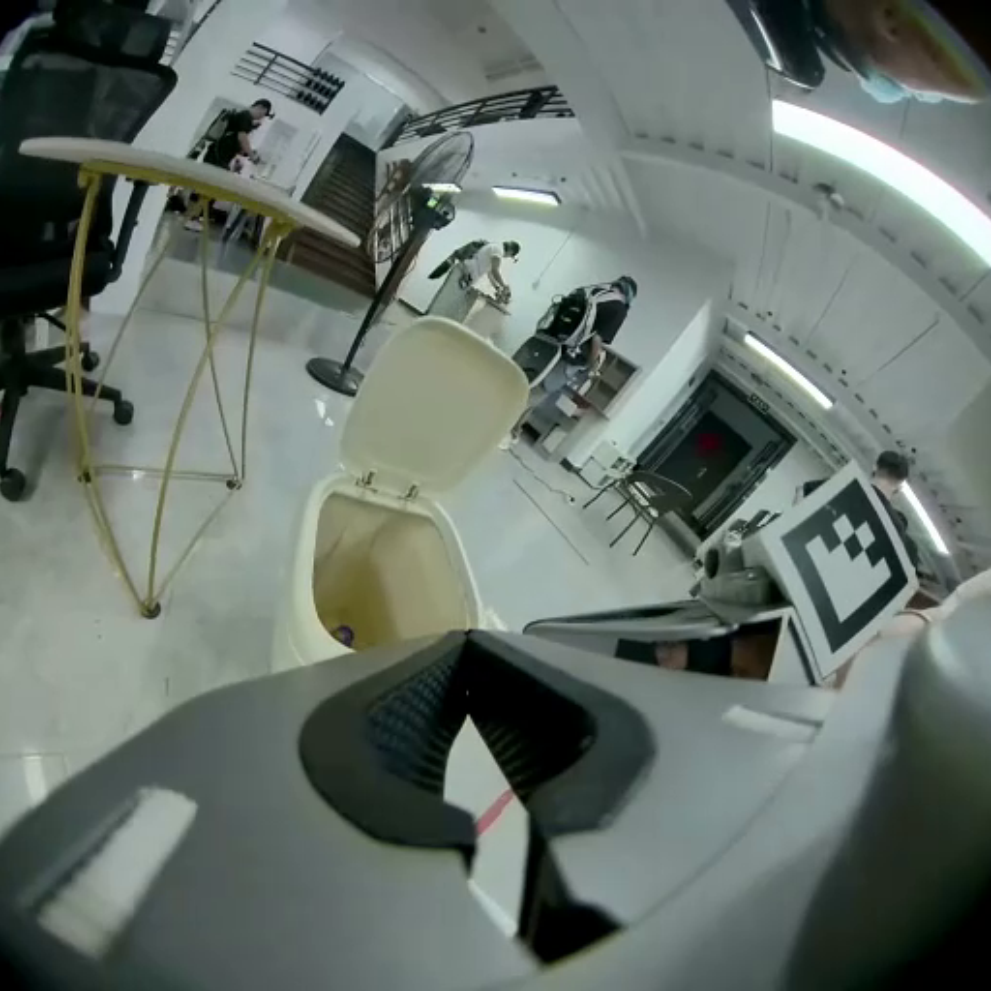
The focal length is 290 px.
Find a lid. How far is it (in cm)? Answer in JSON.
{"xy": [436, 397], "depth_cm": 32.8}
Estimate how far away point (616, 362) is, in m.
2.767
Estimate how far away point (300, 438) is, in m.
0.992
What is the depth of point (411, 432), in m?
0.352
